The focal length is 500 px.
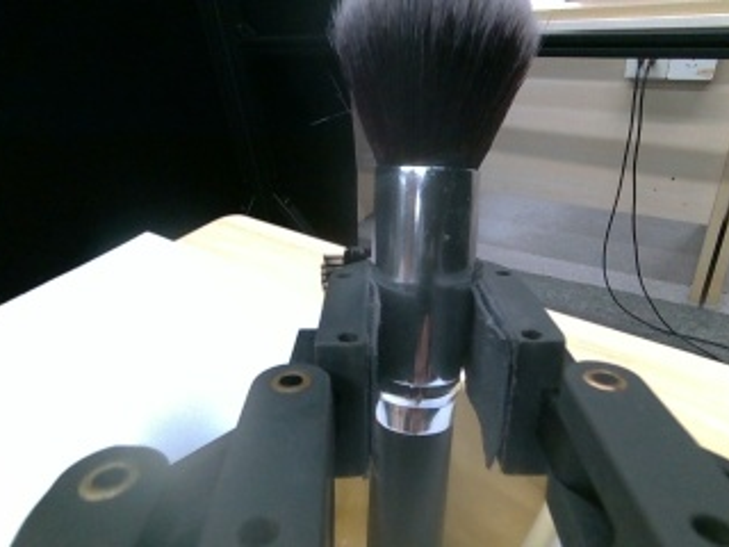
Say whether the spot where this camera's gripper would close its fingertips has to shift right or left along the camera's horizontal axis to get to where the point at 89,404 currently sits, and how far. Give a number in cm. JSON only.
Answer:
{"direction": "left", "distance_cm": 18.4}

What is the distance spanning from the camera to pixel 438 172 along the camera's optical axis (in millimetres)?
74

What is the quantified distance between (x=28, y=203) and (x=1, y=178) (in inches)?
2.90

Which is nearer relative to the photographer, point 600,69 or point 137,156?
point 600,69

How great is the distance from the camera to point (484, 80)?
0.233 feet

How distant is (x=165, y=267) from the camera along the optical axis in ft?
1.483

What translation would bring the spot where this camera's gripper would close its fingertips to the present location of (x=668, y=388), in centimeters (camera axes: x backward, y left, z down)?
(-17.7, -17.0, 6.2)

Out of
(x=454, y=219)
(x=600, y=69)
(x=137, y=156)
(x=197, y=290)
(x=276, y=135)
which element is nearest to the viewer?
(x=454, y=219)

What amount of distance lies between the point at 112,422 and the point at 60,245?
1083 mm

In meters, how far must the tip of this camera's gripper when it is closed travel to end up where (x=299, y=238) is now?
0.409

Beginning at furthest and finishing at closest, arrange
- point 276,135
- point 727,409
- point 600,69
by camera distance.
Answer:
point 276,135 > point 600,69 > point 727,409

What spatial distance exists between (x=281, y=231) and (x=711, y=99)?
103.1 centimetres

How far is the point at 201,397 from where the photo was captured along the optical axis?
1.002 ft

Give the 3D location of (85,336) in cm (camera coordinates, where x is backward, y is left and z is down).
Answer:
(-37.8, 21.0, 4.7)

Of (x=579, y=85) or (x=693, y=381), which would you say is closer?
(x=693, y=381)

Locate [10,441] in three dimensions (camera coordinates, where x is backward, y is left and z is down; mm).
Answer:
(-297, 210, 99)

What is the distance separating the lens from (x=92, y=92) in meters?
1.161

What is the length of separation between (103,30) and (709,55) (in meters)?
1.217

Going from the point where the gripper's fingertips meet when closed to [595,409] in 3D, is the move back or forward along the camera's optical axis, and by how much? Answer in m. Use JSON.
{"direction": "back", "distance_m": 0.049}

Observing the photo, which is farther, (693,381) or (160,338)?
(160,338)

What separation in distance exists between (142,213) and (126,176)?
4.19 inches

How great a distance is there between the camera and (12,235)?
3.652 ft

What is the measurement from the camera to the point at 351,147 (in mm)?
1256

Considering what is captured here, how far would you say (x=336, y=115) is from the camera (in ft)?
4.024

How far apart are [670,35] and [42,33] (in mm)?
1205

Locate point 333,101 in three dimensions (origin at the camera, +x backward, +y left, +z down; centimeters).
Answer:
(-121.1, 7.4, -42.1)

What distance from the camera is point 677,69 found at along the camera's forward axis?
1034 millimetres
